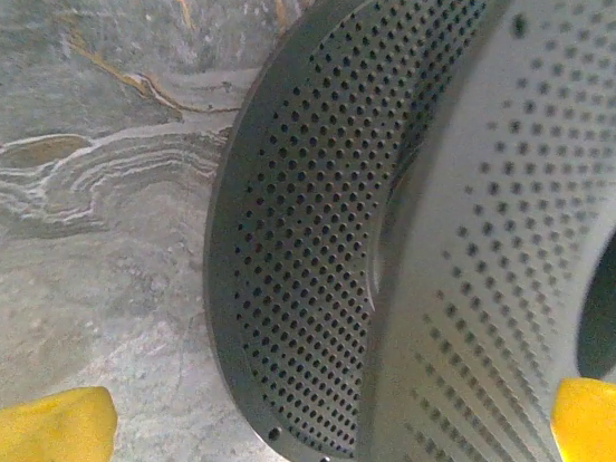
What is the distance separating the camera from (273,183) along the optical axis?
0.12 metres

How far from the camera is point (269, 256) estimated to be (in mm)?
128

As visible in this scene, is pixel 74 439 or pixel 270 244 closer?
pixel 74 439

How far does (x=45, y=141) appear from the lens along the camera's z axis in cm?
9.1

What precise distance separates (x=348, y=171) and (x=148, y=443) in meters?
0.10

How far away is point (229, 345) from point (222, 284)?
0.74 inches

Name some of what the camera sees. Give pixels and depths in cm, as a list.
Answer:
- grey spool (328,252): 13.8 cm

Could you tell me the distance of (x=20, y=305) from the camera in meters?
0.10

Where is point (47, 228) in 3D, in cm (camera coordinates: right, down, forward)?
(-5.5, -0.1, 9.4)

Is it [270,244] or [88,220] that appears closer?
[88,220]

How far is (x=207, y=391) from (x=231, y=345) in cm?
1.5

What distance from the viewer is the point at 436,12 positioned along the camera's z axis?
0.469 feet

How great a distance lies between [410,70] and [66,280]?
0.12m

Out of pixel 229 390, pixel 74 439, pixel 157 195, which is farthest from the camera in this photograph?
pixel 229 390

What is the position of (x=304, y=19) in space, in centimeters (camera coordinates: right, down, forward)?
(-0.1, -5.6, 11.7)

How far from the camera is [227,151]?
0.371 ft

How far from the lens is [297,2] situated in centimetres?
11.5

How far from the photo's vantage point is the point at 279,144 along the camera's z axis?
0.395 ft
